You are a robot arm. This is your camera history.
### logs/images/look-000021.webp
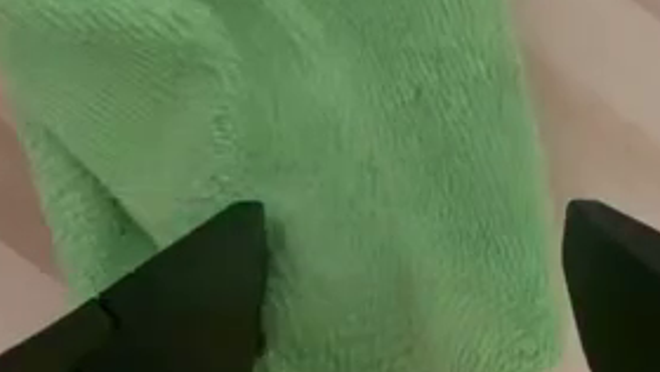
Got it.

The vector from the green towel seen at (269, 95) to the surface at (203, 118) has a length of 1.3 cm.
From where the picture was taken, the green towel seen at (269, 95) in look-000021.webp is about 14.0 cm away.
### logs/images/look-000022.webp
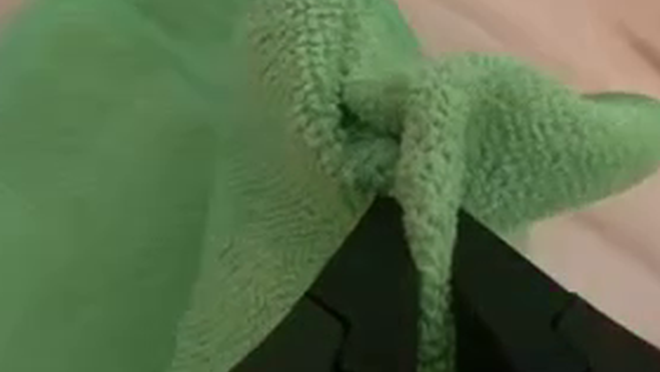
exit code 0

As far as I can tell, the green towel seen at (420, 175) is 9.8 cm from the camera.
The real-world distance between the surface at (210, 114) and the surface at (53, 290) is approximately 5.1 cm.
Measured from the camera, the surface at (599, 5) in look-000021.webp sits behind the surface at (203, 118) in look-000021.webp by 2.9 cm.
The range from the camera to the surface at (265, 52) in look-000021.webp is 13.9 cm.
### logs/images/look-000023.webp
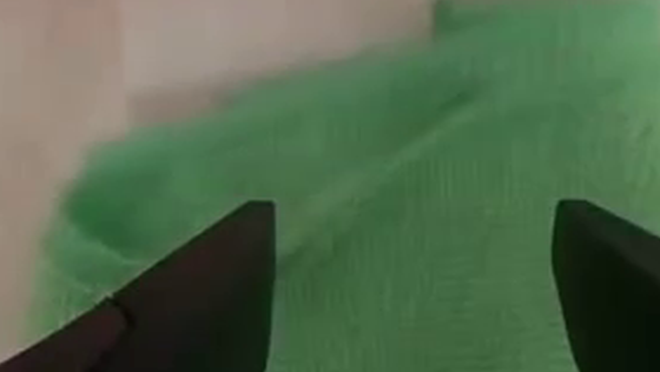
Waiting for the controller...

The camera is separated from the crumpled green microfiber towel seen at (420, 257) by 14.4 cm.
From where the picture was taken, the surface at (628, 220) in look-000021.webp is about 9.8 cm away.
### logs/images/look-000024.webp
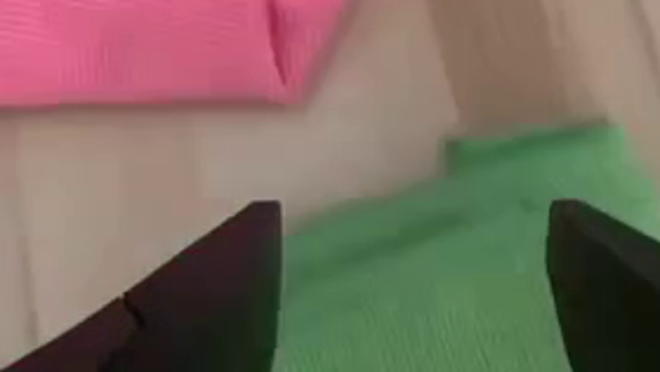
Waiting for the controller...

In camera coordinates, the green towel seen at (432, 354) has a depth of 17.9 cm.
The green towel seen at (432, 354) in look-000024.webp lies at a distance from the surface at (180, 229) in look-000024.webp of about 6.7 cm.
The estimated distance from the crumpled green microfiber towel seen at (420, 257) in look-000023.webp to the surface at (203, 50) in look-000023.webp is 5.9 cm.
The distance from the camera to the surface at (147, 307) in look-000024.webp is 7.4 cm.
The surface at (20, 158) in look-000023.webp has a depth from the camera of 15.3 cm.
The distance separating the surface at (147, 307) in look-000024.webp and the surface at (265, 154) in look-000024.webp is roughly 11.7 cm.
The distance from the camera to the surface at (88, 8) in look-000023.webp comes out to 15.4 cm.
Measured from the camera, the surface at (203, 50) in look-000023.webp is 15.2 cm away.
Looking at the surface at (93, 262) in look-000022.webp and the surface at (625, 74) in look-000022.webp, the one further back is the surface at (625, 74) in look-000022.webp.
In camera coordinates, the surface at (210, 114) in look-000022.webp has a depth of 17.6 cm.
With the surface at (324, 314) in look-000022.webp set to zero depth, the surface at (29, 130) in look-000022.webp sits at 9.7 cm.
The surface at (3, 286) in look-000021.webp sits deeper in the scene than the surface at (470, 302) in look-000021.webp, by 6.2 cm.
